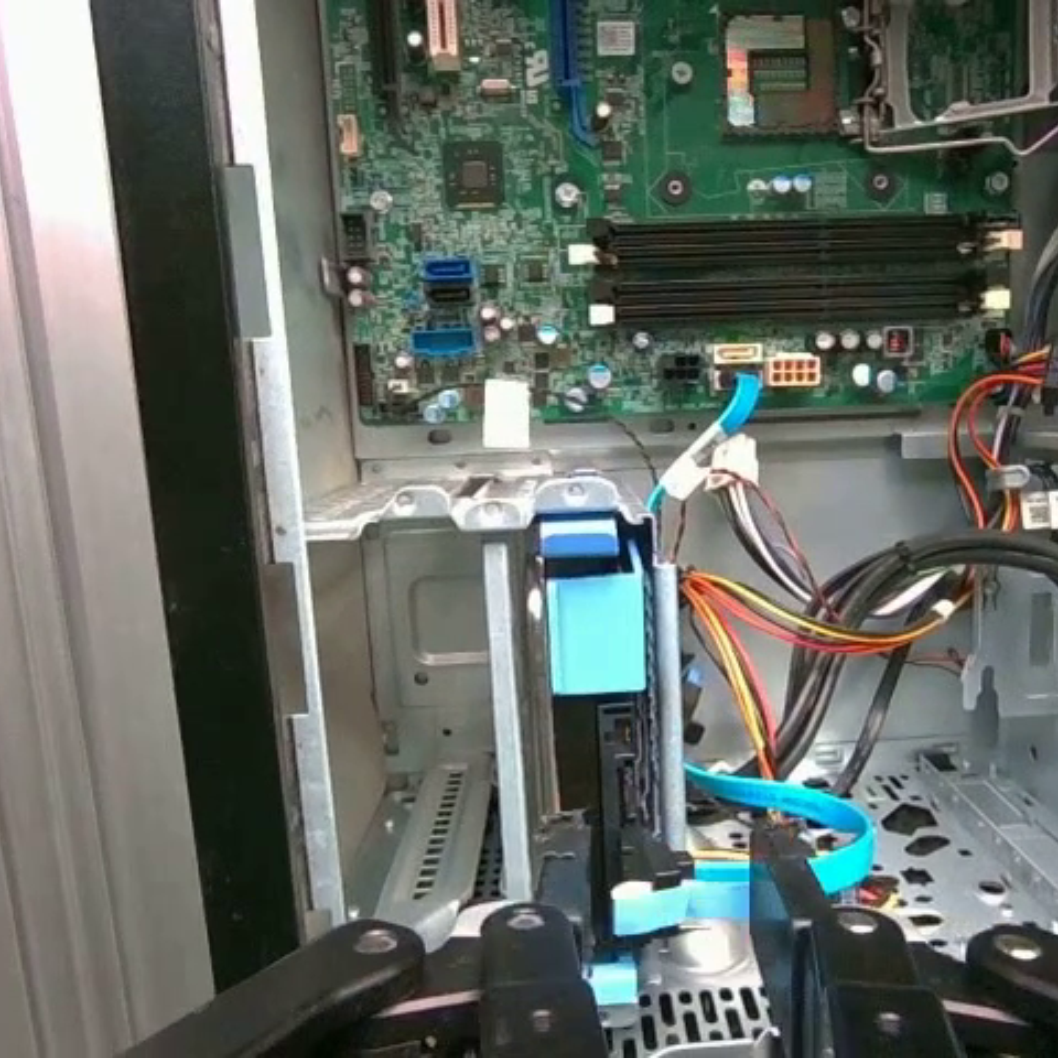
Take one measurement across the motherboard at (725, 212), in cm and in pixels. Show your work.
True span ≈ 24.4 cm
Endpoints: (340, 212), (1010, 212)
Span in pixels = 1010 − 340 = 670 px
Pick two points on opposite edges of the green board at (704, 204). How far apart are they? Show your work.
True span ≈ 24.2 cm
Endpoints: (341, 213), (1005, 197)
Span in pixels = √((1005 − 341)² + (213 − 197)²) = 664 px
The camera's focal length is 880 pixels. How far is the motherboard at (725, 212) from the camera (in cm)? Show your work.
Distance = focal length × true span / span in pixels = 880 × 24.4 / 670 = 32.0 cm
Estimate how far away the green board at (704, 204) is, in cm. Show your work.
Distance = focal length × true span / span in pixels = 880 × 24.2 / 664 = 32.1 cm
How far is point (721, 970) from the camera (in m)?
0.228
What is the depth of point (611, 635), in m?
0.194
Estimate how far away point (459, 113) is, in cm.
30.7
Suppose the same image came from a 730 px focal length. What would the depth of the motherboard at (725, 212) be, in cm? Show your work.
Distance = focal length × true span / span in pixels = 730 × 24.4 / 670 = 26.6 cm
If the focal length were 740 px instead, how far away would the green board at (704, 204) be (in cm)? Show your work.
Distance = focal length × true span / span in pixels = 740 × 24.2 / 664 = 27.0 cm
